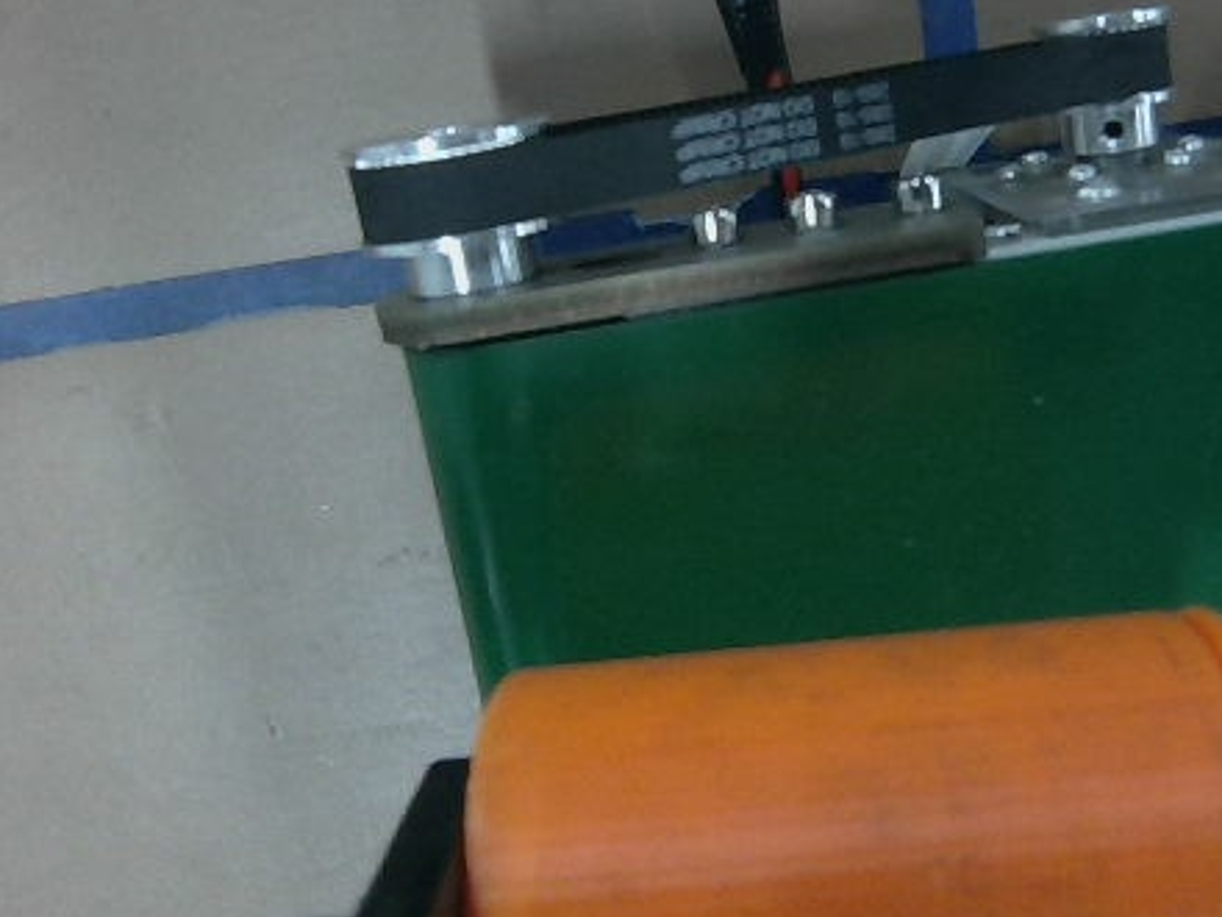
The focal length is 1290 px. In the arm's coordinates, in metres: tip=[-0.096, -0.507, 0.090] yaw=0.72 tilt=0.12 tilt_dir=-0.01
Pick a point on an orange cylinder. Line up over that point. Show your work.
Orange cylinder: at (881, 798)
Going straight down, the gripper lands at: (784, 525)
Gap right in the image ≈ -0.005 m (as if seen from straight overhead; perspective puts the point's pixel right of the landing spot)
Gap up in the image ≈ 0.024 m (as if seen from straight overhead; perspective puts the point's pixel below the landing spot)
Image right, in the arm's axes = (cos(yaw), sin(yaw)) = (cos(0.72), sin(0.72)) = (0.752, 0.659)
Image up, in the arm's axes = (-sin(yaw), cos(yaw)) = (-0.659, 0.752)
Move = gap right · image right + gap up · image up = -0.005 · (0.752, 0.659) + 0.024 · (-0.659, 0.752) = (-0.020, 0.015) m
Goal = tip + move = (-0.096, -0.507) + (-0.020, 0.015) = (-0.116, -0.492) m
Distance to move = √((-0.020)² + 0.015²) = 0.025 m
Lined up before moving (within 0.02 m)? 0.025 ≥ 0.02, so no
